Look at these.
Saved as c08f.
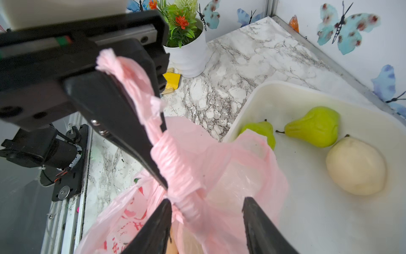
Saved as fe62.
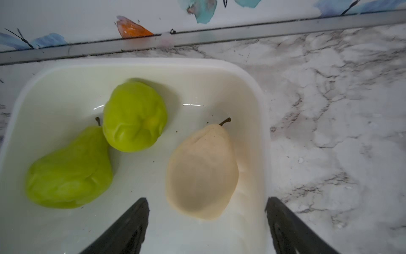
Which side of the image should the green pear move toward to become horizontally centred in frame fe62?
Right
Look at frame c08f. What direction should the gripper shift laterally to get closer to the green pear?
Right
